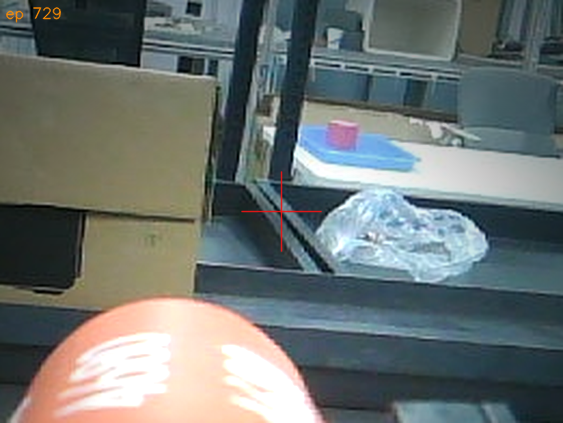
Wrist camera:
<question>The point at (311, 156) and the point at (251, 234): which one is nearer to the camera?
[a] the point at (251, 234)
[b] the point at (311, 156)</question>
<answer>[a]</answer>
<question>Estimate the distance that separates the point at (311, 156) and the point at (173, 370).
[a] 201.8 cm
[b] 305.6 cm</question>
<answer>[a]</answer>
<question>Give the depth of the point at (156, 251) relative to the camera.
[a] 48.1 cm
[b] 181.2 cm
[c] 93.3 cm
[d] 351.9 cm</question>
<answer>[c]</answer>
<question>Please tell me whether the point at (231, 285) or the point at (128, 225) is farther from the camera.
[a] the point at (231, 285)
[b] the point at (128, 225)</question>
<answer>[a]</answer>
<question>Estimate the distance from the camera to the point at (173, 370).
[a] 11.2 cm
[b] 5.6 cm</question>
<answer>[a]</answer>
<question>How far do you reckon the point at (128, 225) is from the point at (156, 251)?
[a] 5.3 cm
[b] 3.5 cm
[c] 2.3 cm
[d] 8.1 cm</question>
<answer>[b]</answer>
